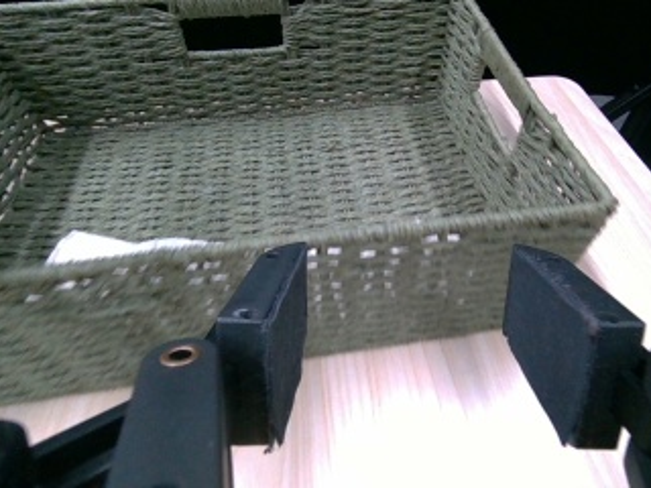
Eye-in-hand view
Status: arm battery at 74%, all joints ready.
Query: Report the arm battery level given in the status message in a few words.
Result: 74%
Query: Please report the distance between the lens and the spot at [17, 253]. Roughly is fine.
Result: Roughly 14 inches
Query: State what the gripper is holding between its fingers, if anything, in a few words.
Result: Nothing, the gripper is empty.
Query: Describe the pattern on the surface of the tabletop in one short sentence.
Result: The tabletop has a pale, streaky wood-grain pattern.
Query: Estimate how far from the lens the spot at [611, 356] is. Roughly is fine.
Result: Roughly 3 inches
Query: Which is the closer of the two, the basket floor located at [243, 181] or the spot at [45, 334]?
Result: The spot at [45, 334]
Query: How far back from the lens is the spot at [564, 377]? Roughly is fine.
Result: Roughly 3 inches
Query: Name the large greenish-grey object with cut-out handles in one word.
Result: Basket
